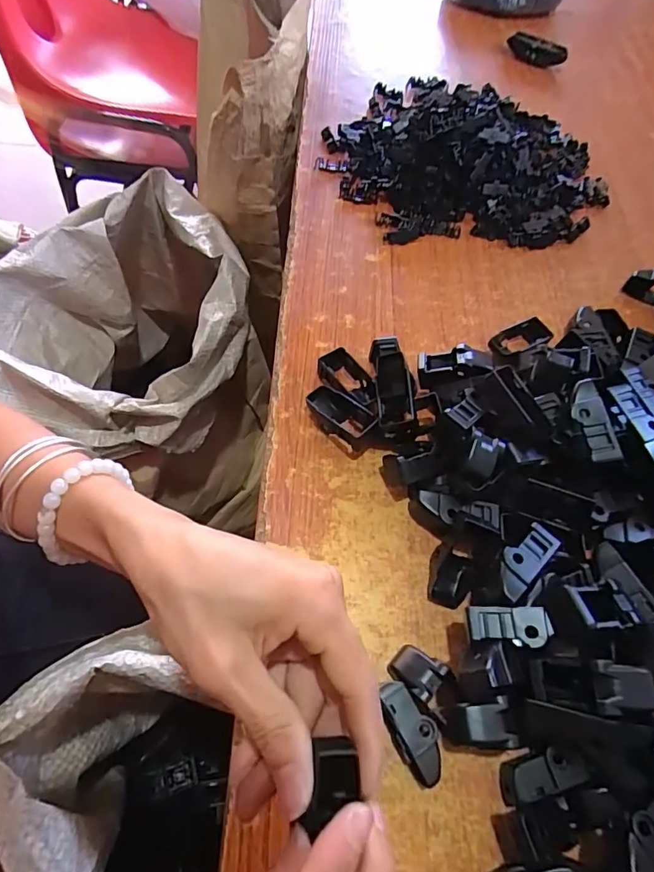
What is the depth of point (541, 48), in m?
0.58
